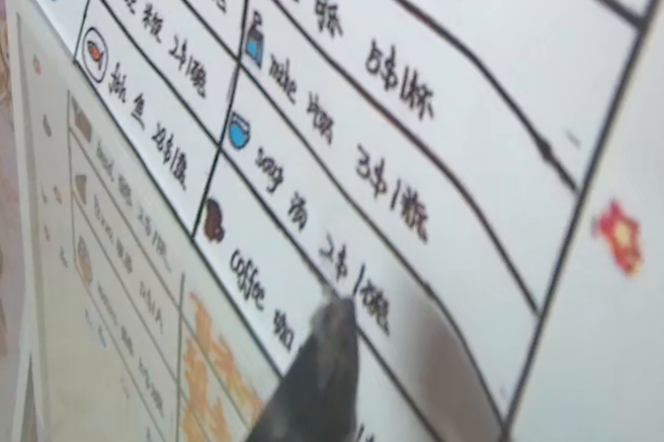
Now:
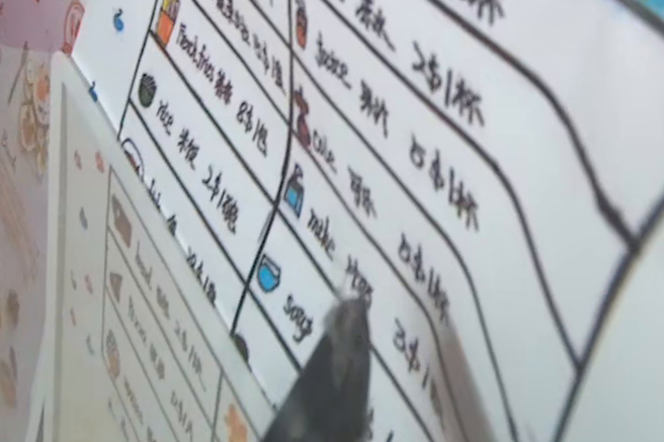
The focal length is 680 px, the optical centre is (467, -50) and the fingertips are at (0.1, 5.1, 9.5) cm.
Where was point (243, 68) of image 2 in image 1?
out of view
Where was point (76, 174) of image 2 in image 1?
[36, 80]
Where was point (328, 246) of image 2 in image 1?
[290, 89]
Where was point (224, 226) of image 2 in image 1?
[193, 92]
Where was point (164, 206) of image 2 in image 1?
[130, 88]
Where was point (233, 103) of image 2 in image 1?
out of view
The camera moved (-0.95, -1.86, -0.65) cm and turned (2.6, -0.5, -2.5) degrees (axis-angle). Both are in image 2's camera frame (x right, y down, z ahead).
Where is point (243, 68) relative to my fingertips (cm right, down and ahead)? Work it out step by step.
Match in image 1: out of view, so can't triangulate
Estimated depth ≈ 15.1 cm
Right of the camera ≈ -5.0 cm
Down from the camera ≈ 2.4 cm
From the fingertips = (right, down, depth) − fingertips = (-5.0, 2.4, 15.1) − (0.1, 5.1, 9.5) = (-5.1, -2.7, 5.6) cm
Between the fingers? no
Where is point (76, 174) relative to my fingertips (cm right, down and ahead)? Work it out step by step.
Match in image 1: (36, 80)
Lens distortion: small, but non-square pixels can throw off triangulation
Estimated depth ≈ 22.1 cm
Right of the camera ≈ -12.8 cm
Down from the camera ≈ 6.8 cm
From the fingertips = (right, down, depth) − fingertips = (-12.8, 6.8, 22.1) − (0.1, 5.1, 9.5) = (-12.9, 1.7, 12.6) cm
Between the fingers? no
